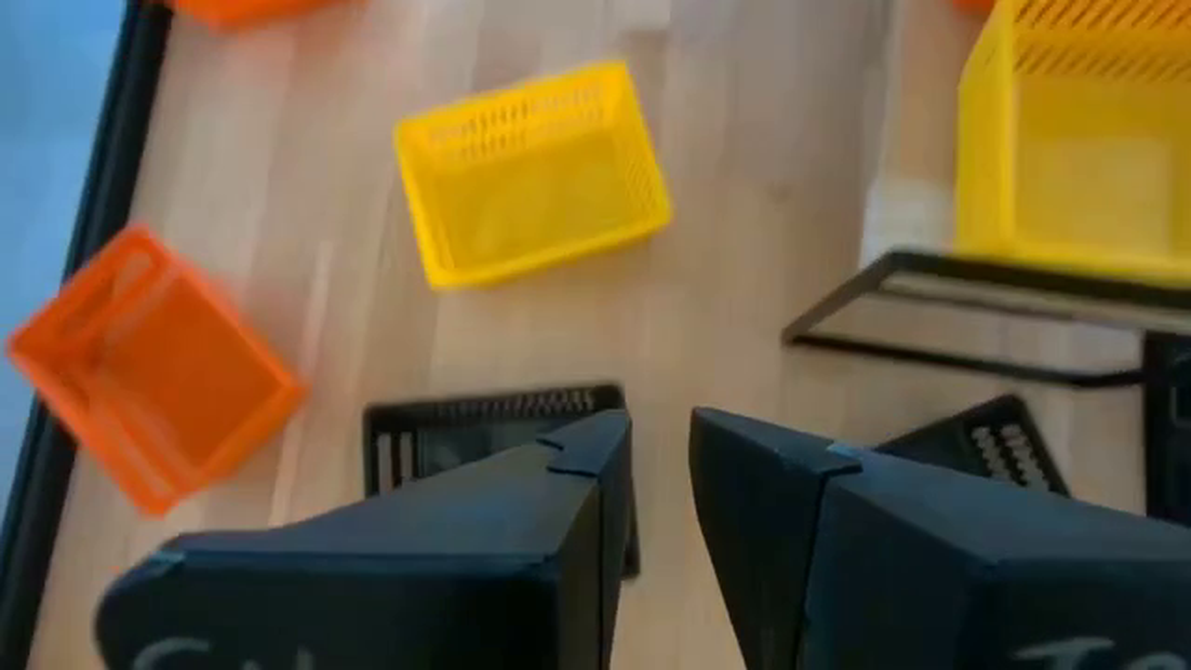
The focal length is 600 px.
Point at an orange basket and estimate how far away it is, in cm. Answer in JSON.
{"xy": [168, 388], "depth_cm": 41.0}
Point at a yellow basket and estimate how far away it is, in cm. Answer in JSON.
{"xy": [535, 187], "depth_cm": 42.7}
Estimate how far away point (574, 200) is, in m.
0.42
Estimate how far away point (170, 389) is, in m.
0.41
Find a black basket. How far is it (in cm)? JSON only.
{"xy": [987, 443], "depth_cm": 37.6}
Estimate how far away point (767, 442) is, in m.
0.08
